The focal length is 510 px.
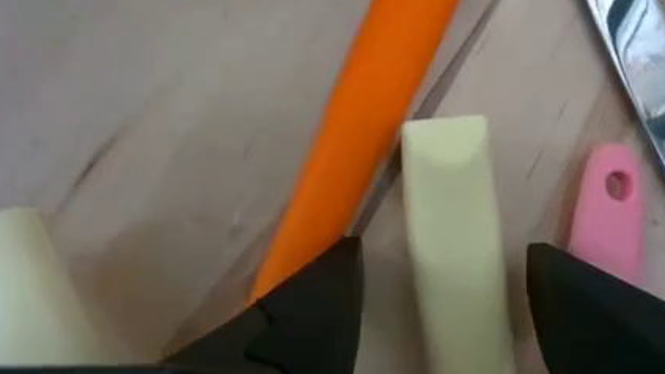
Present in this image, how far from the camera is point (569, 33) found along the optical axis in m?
0.112

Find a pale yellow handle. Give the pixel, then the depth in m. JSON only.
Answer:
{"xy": [451, 231], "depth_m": 0.095}

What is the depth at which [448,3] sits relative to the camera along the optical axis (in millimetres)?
105

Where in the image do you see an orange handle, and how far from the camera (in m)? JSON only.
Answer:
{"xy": [381, 90], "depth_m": 0.102}

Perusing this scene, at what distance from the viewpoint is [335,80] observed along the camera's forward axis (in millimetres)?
110

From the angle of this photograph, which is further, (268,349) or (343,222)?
(343,222)

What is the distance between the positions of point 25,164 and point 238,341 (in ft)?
0.219

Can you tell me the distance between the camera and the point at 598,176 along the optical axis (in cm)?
10.3

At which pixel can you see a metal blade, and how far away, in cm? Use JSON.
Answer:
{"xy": [646, 58], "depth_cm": 10.8}

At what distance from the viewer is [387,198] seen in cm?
10.7

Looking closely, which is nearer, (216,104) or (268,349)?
(268,349)

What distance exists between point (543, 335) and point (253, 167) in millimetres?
66

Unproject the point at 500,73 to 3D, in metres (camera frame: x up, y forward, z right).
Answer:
(0.026, 0.111, 0.038)

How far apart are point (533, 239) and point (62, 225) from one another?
0.314 feet

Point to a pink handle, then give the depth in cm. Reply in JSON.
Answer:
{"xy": [607, 206], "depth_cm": 10.2}

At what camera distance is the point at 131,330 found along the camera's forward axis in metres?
0.104

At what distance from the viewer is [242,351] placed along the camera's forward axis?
0.210 ft

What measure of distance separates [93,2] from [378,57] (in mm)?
60

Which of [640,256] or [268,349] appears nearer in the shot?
[268,349]

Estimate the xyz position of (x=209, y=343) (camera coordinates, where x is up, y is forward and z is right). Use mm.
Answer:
(-20, 67, -15)

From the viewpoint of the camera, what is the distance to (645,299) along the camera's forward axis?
72 mm
